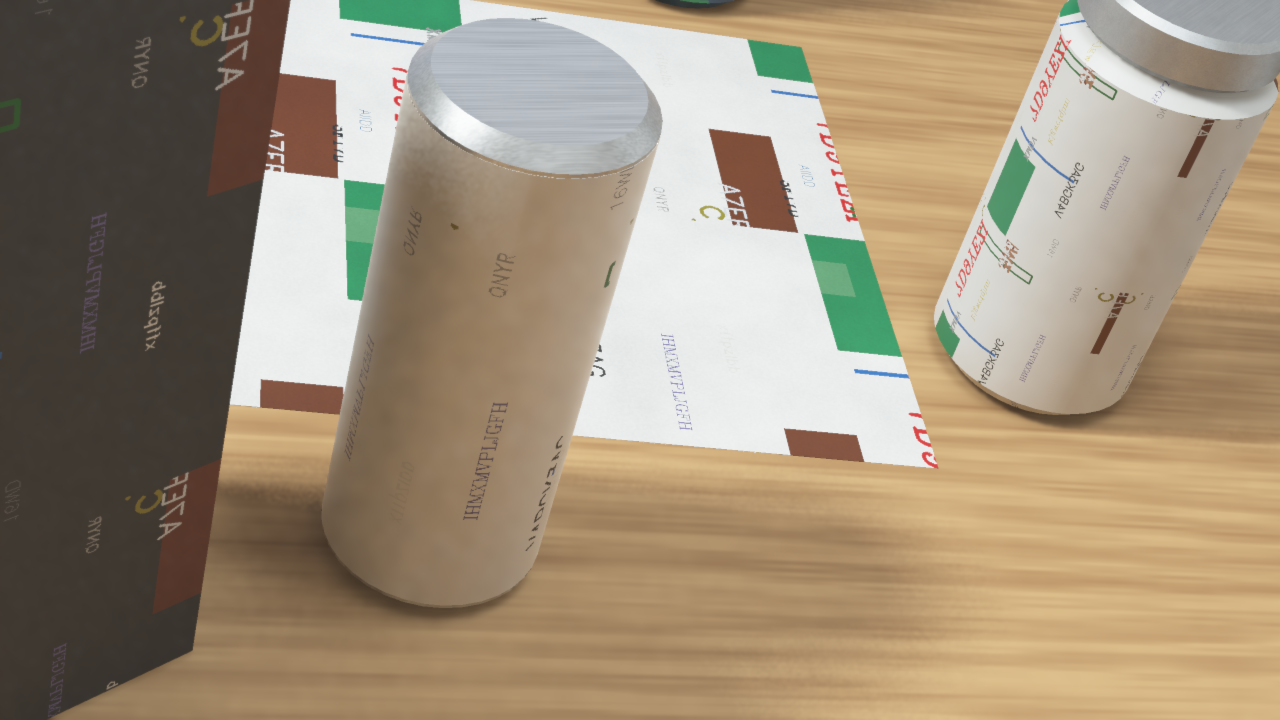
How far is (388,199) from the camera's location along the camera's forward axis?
1.424 ft

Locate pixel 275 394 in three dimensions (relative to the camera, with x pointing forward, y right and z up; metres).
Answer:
(0.533, -0.093, -0.009)

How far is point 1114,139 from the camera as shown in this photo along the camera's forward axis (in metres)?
0.539

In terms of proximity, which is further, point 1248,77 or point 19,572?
point 1248,77

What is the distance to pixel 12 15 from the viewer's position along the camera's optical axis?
0.317 m

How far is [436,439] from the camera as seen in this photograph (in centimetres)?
45.2

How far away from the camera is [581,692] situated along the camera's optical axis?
482mm

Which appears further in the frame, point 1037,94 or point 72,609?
point 1037,94

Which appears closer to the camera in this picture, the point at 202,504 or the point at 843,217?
the point at 202,504

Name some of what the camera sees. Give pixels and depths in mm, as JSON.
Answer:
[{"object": "can", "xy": [484, 305], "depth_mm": 428}]

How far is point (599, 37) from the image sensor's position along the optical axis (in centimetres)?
70.1

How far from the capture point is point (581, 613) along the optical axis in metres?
0.501

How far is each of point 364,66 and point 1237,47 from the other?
0.271 meters

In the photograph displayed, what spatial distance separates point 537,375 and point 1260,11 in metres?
0.225

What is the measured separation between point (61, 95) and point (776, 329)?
11.85 inches

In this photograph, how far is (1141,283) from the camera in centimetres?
56.6

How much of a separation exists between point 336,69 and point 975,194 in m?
0.210

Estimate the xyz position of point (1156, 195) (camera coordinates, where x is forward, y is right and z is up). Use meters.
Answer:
(0.546, 0.135, 0.043)
